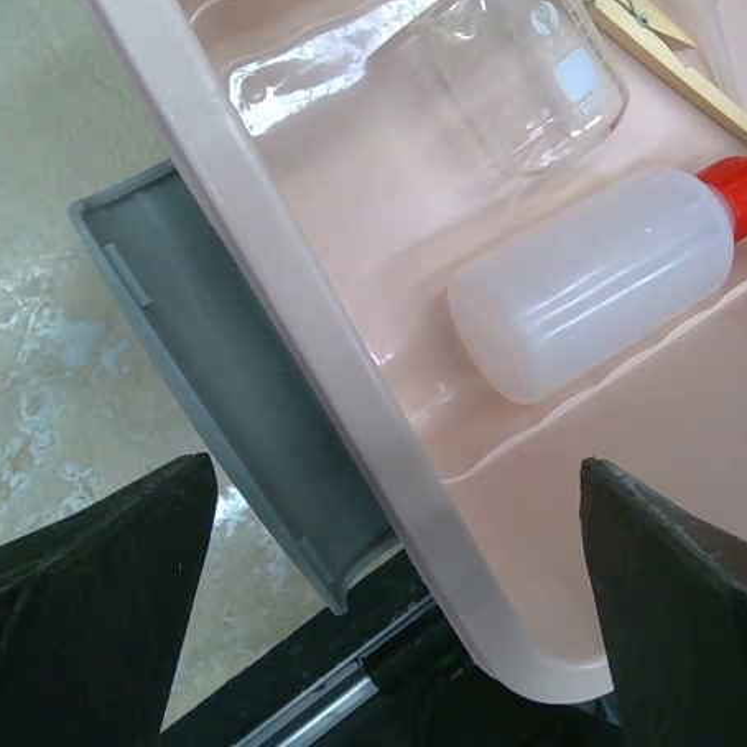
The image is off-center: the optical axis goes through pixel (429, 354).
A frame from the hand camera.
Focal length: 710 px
What is the position of the grey lid relative to the gripper's fingertip point, as x, y, z in centimeters with camera axes x right, y down, z forward?
(-4.3, -3.9, -0.9)
